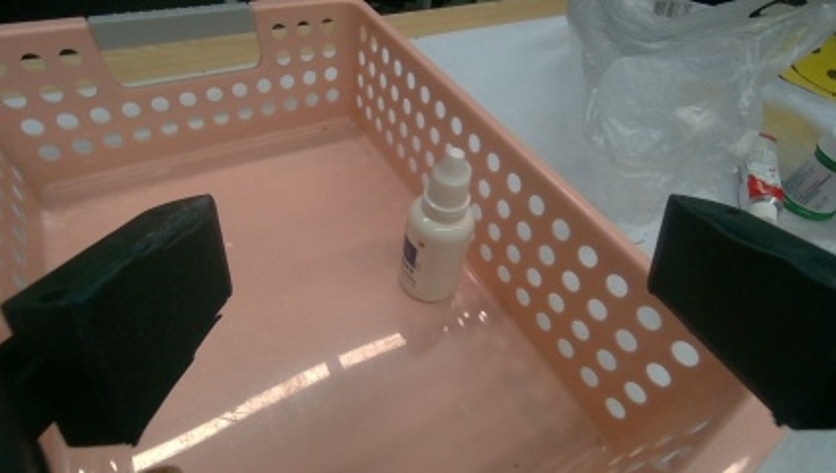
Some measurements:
For a two-finger grasp, how wide is the small white dropper bottle?
Answer: 2.8 centimetres.
From where this photo was taken, how far away is the pink perforated basket?
Answer: 20.0 centimetres.
What's the camera depth reading for the small white dropper bottle?
Answer: 18.1 centimetres.
